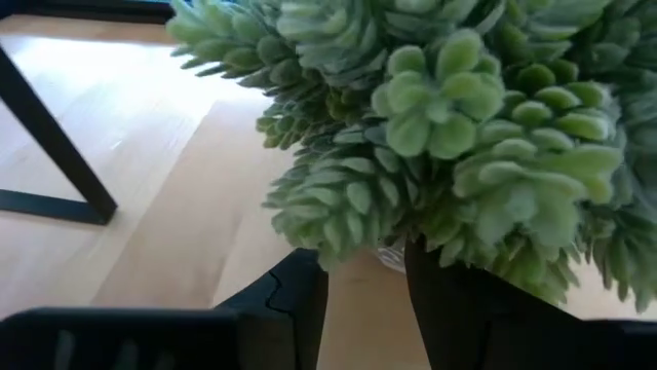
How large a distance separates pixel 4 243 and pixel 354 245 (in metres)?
0.18

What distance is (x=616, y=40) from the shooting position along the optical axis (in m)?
0.06

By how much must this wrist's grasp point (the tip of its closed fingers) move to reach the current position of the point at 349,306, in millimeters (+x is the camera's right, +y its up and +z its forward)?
(-3, -30, 26)

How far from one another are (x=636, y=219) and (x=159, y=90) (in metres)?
0.27

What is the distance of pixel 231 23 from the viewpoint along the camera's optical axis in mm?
75

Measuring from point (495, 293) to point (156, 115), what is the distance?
23.0 centimetres

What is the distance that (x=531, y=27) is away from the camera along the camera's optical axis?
0.06 metres

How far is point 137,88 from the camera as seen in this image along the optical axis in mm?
246

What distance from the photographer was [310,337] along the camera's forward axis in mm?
87

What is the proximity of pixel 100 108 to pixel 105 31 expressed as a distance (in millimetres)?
139

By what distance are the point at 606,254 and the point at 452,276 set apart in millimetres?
33

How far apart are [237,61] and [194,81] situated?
8.00 inches

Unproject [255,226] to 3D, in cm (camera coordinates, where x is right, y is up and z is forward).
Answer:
(-3.8, -1.9, 16.5)

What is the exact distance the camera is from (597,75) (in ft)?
0.20

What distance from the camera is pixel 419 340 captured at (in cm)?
12.8

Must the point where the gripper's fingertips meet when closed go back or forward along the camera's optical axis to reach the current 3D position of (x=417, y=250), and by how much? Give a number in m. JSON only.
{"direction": "back", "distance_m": 0.020}

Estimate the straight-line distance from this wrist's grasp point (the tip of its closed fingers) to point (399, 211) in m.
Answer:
0.04

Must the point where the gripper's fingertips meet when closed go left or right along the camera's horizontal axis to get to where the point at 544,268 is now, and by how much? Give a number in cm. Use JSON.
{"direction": "right", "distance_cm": 3.9}

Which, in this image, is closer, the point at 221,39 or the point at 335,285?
the point at 221,39

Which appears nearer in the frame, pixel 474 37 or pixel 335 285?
pixel 474 37

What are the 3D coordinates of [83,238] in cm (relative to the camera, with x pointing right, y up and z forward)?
(-11.7, -2.4, 15.5)

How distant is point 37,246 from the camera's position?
152 mm

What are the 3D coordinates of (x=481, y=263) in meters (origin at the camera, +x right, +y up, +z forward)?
(0.033, -0.017, 0.073)

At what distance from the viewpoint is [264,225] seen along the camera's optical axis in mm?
165

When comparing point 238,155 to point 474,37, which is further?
point 238,155

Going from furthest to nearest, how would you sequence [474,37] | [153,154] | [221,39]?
[153,154] → [221,39] → [474,37]

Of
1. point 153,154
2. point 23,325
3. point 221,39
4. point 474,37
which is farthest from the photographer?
point 153,154
